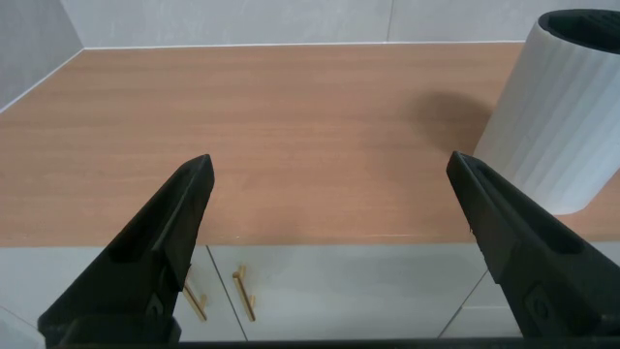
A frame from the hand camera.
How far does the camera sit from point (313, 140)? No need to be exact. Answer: Around 19 inches.
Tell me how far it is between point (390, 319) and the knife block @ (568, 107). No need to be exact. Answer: Estimated: 17 inches.
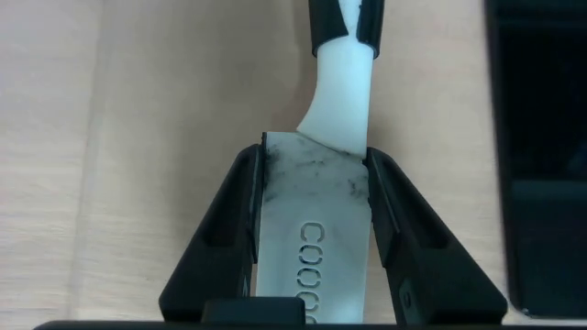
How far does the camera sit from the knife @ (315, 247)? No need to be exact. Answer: Around 5 inches.
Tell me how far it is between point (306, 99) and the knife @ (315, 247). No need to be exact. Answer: Estimated: 3 inches.
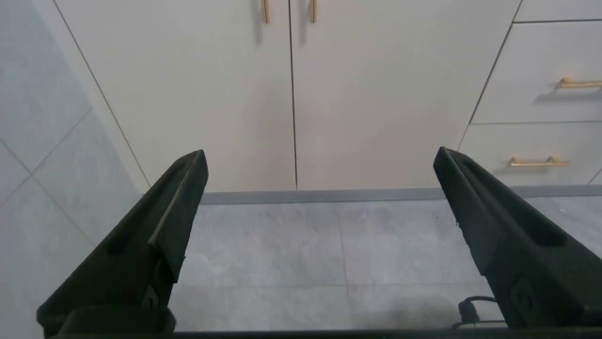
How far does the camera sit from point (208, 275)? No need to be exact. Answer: Around 32 inches.
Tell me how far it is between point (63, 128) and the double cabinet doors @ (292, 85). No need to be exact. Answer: Estimated: 18 inches.
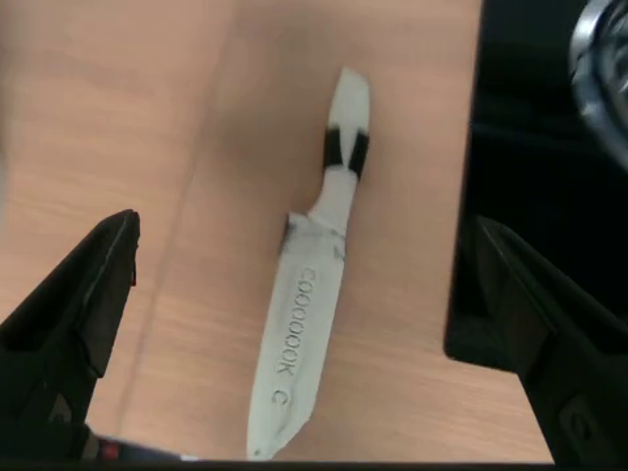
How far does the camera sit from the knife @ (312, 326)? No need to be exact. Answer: Around 11 inches.
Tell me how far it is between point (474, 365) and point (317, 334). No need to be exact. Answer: Estimated: 4 inches.
